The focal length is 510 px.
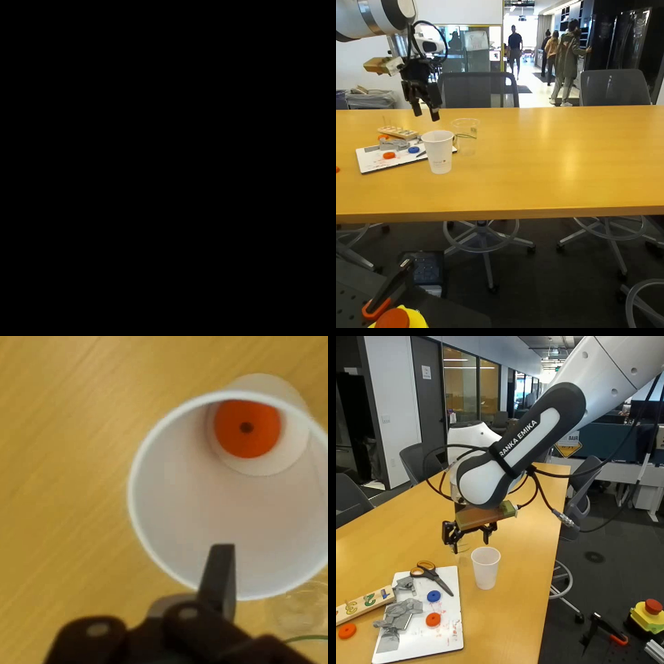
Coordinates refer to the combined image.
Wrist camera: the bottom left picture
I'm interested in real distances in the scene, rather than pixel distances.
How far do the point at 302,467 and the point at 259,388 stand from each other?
0.073 meters

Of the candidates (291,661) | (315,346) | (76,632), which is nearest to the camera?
(291,661)

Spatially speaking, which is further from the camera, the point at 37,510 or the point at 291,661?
the point at 37,510

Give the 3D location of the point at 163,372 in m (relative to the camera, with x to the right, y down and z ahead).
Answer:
(0.000, -0.071, 0.290)

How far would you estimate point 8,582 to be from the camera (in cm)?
38.0

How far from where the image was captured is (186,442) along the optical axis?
259 mm

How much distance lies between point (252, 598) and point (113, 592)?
6.66 inches

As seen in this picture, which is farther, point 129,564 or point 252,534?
point 129,564

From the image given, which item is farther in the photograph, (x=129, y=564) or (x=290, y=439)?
(x=129, y=564)

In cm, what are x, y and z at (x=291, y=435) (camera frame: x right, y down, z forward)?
(7.2, -3.7, 28.3)

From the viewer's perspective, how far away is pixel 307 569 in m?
0.203

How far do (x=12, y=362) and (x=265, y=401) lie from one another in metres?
0.183

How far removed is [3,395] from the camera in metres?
0.321

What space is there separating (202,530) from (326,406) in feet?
0.341

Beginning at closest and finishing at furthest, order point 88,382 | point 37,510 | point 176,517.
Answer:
point 176,517, point 88,382, point 37,510

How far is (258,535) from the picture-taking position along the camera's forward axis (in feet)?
0.808

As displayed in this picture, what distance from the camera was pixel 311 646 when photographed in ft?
0.882

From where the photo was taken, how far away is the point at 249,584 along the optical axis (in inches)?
8.58

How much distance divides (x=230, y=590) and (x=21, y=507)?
240 millimetres

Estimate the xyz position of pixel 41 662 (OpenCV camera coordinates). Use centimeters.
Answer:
(-8.8, 12.1, 40.7)

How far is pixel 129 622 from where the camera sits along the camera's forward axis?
0.374 metres

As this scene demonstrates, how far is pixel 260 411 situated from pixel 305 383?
32mm

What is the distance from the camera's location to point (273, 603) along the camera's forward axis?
0.336m
